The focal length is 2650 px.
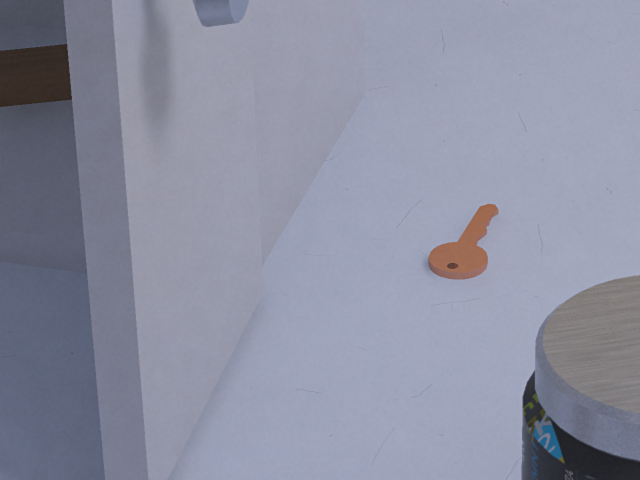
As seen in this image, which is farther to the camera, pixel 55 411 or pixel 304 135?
pixel 304 135

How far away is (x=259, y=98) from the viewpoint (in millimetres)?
907

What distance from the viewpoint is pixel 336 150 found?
1.006m

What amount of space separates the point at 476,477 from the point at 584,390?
0.150 m

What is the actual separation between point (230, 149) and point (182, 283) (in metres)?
0.058

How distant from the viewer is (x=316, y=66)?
3.187 feet

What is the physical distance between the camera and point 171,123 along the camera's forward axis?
0.787 meters

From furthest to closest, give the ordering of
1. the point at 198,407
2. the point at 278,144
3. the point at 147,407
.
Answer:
the point at 278,144 > the point at 198,407 > the point at 147,407

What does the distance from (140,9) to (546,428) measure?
16.7cm

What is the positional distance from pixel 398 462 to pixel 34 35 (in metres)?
0.313

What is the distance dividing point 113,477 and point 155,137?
0.356ft

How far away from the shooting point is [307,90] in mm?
964

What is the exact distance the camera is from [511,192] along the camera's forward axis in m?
0.975

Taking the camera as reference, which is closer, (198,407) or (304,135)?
(198,407)

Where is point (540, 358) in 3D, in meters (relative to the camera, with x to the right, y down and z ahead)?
(0.058, 0.031, 0.696)

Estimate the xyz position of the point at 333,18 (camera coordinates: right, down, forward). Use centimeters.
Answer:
(0.5, -8.2, 98.6)

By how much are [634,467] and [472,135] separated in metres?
0.350

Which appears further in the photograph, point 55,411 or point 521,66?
point 521,66

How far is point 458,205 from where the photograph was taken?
96.8 cm

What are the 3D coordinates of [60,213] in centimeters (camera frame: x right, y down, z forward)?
(-9.3, -0.9, 94.5)

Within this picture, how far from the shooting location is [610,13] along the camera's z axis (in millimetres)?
1099

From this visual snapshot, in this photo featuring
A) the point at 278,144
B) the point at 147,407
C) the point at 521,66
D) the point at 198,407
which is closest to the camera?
the point at 147,407

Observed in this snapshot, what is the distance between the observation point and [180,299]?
816mm
